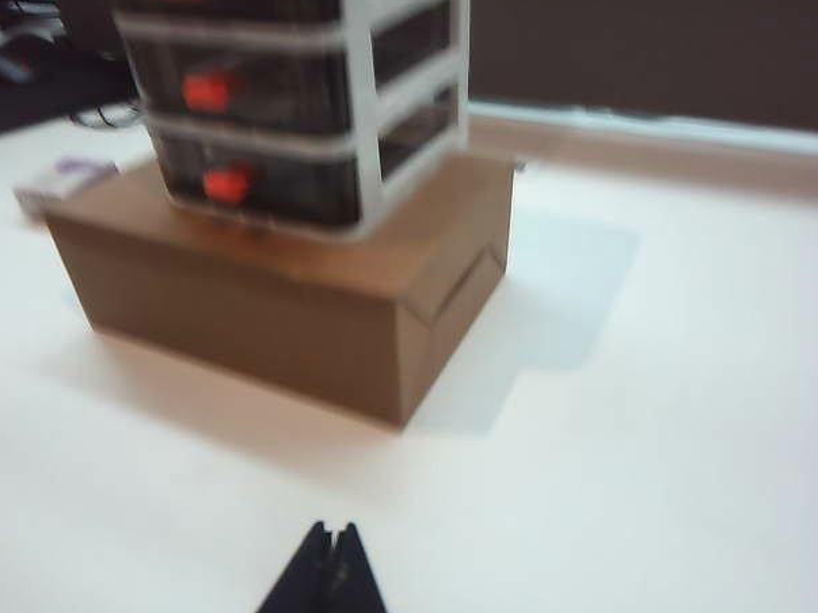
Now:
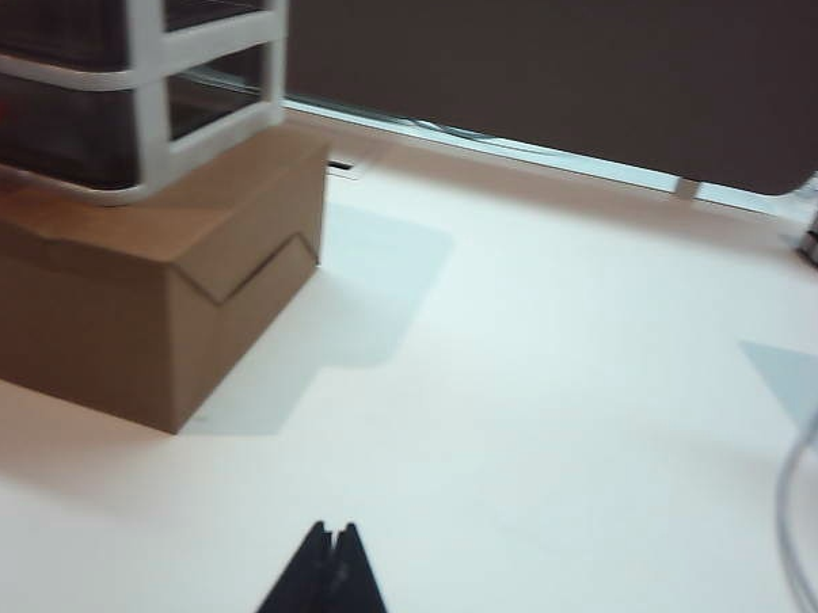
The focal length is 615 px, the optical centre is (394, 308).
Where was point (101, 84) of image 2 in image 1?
[330, 147]
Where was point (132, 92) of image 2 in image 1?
[354, 151]
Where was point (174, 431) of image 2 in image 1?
[400, 429]
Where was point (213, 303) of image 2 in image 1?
[426, 324]
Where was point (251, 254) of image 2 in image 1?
[453, 273]
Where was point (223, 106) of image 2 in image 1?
[416, 137]
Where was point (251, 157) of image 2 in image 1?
[445, 184]
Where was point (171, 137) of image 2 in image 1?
[382, 179]
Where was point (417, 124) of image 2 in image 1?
[588, 112]
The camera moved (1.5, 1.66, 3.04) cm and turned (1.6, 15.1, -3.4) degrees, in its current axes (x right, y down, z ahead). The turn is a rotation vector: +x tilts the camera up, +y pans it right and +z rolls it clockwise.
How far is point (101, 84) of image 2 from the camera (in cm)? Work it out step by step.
Same point in image 1: (330, 147)
Lens distortion: small
Corrected for the turn = (330, 147) rotated by (-1.6, -15.1, 3.4) degrees = (169, 147)
Disparity in x = 169 - 101 = 68 px
Pixels from centre = 169 - 394 = -225 px
Depth = (focal length * move right - pixels from centre * move ahead) / disparity = (615 * 1.5 - (-225) * 3.04) / 68 = (922.5 - (-684)) / 68 = 1606.5 / 68 = 23.6 cm
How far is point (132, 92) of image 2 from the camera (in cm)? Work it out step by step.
Same point in image 1: (354, 151)
Lens distortion: small
Corrected for the turn = (354, 151) rotated by (-1.6, -15.1, 3.4) degrees = (195, 154)
Disparity in x = 195 - 132 = 63 px
Pixels from centre = 195 - 394 = -199 px
Depth = (focal length * move right - pixels from centre * move ahead) / disparity = (615 * 1.5 - (-199) * 3.04) / 63 = (922.5 - (-604.96)) / 63 = 1527.46 / 63 = 24.2 cm
